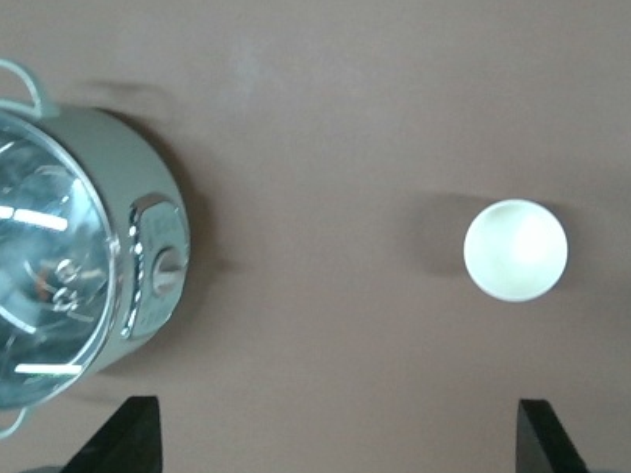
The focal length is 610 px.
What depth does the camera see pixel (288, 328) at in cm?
59 centimetres

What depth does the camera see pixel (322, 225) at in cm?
57 centimetres

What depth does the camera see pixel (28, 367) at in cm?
54 centimetres

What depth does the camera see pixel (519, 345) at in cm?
54 centimetres

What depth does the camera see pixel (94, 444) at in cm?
14 centimetres

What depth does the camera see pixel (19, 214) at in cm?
54 centimetres

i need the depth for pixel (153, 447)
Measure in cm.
16 centimetres

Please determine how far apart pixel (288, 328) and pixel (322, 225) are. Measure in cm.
11 centimetres

